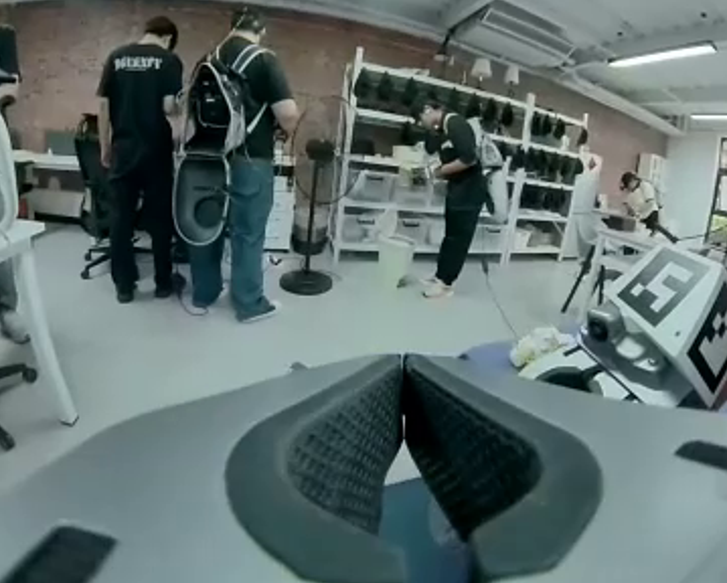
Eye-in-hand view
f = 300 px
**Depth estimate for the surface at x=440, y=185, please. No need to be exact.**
3.0 m

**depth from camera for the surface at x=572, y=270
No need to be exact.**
3.5 m

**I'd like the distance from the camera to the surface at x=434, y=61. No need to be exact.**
2.6 m

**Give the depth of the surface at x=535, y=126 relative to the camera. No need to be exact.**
2.9 m

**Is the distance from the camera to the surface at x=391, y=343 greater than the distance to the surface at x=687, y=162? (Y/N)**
N

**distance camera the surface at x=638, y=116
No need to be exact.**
3.5 m

